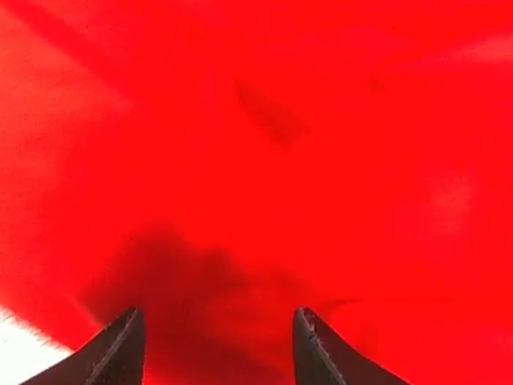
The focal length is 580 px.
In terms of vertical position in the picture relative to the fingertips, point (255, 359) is further down.
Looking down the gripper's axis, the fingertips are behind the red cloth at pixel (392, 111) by 42 millimeters.
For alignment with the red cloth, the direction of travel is right.
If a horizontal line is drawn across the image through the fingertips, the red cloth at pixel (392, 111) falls above it.
